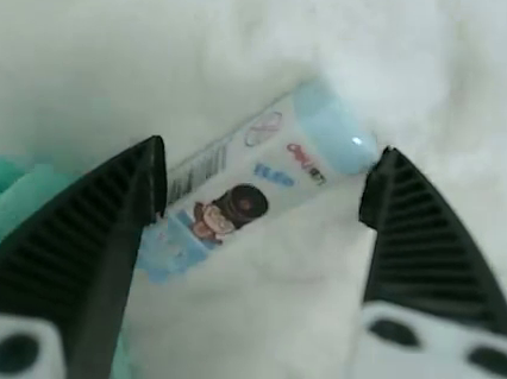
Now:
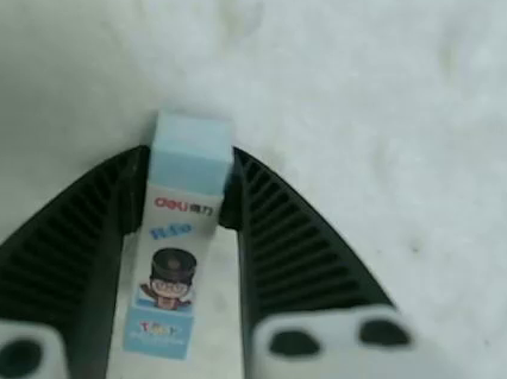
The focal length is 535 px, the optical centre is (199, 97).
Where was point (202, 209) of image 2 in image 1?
moved
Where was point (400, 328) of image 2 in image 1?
on the gripper
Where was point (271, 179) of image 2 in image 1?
on the gripper
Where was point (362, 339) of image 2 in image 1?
on the gripper
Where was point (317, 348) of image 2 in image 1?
on the gripper
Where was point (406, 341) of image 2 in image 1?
on the gripper
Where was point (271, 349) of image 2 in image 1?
on the gripper
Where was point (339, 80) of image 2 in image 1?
out of view
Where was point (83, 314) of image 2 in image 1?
on the gripper
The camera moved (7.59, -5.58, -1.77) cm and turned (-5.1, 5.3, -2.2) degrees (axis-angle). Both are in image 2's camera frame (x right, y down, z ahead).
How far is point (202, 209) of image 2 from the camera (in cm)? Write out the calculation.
In image 1: it moved, so can't triangulate
Depth ≈ 12.9 cm
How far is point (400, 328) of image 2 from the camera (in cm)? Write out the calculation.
In image 1: it moves with the camera, so can't triangulate
Depth ≈ 7.5 cm
